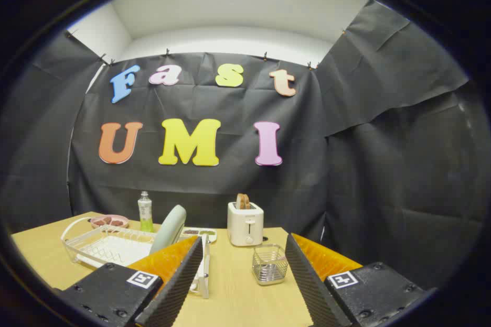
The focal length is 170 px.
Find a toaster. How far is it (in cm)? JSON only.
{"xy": [245, 222], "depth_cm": 58.9}
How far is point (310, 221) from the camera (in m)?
0.986
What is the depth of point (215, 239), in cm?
62.6
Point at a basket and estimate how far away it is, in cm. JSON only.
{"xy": [269, 264], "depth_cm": 33.3}
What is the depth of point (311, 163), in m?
1.002
